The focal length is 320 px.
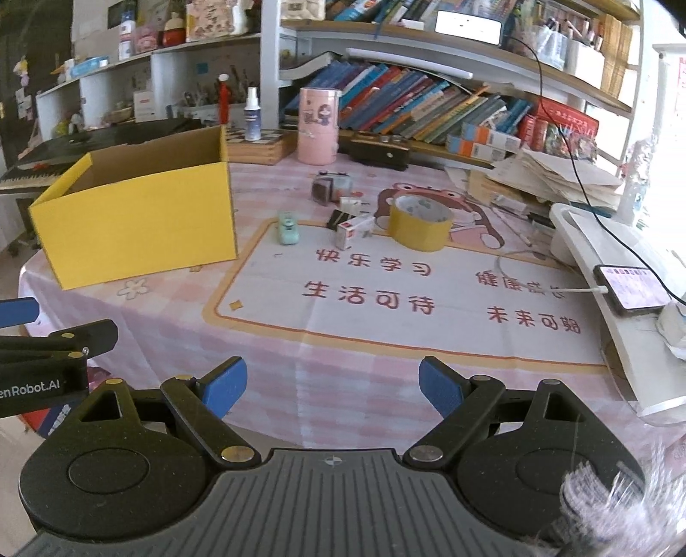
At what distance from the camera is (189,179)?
0.28m

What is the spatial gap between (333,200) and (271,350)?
289 mm

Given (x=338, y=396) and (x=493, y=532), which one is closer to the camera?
(x=493, y=532)

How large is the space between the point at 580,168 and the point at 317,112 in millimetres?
567

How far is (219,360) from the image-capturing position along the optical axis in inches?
11.05

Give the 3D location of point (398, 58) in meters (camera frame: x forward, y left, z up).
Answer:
(0.590, -0.153, 0.522)

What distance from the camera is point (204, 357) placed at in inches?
11.21

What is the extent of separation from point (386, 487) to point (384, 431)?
0.848 feet

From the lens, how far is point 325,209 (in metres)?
0.46

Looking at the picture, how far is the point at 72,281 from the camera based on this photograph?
11.26 inches

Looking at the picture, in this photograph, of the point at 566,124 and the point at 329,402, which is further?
the point at 566,124

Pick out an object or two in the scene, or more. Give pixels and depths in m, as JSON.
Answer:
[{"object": "green toy", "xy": [288, 228], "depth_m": 0.388}, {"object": "tape", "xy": [420, 227], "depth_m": 0.375}]

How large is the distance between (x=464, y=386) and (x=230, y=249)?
0.994 feet

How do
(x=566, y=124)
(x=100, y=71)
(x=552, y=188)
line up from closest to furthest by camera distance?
(x=552, y=188) → (x=566, y=124) → (x=100, y=71)

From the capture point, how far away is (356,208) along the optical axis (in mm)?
430

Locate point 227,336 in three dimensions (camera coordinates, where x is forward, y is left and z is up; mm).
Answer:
(268, 92, -45)

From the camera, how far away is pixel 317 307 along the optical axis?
11.92 inches

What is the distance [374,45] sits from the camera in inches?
26.44
